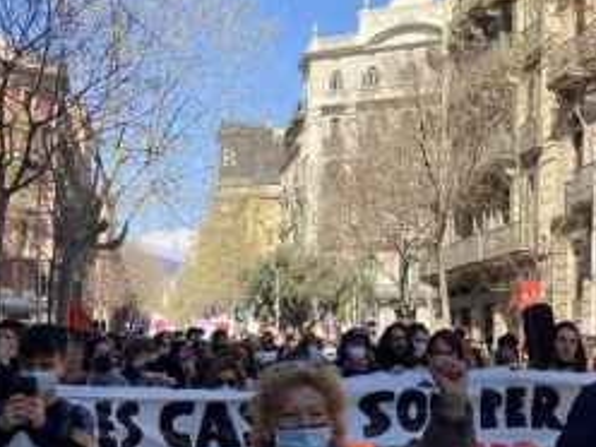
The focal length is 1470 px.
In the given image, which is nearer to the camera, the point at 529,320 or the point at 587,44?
the point at 529,320

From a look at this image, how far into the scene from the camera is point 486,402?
10284mm

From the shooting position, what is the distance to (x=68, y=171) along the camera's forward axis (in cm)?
3461

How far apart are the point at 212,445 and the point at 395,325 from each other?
2826 millimetres

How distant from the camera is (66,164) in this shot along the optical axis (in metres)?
34.6

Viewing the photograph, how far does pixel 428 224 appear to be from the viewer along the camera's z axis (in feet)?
181

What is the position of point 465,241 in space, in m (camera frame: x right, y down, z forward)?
(5.95, 0.63, 52.13)

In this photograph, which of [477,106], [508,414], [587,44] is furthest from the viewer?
[477,106]

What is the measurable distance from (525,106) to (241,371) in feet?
108

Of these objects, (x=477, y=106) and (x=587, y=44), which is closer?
(x=587, y=44)

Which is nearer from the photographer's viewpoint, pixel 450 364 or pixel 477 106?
pixel 450 364

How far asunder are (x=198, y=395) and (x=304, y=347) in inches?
306

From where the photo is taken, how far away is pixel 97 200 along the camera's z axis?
35.4 m

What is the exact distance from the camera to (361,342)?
13.3 meters

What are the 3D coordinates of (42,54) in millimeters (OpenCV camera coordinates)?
(-4562, -3030, 27183)

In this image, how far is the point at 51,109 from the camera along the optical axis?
2930 cm

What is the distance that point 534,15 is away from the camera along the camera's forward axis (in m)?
45.1

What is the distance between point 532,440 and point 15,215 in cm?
7177

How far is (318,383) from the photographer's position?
440cm

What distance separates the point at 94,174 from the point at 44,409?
1189 inches

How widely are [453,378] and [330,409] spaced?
0.47 meters

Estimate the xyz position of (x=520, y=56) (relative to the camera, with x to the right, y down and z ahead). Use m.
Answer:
(6.74, -5.08, 44.35)

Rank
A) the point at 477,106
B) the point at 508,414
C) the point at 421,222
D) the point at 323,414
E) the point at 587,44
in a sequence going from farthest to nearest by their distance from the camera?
the point at 421,222 > the point at 477,106 > the point at 587,44 > the point at 508,414 > the point at 323,414
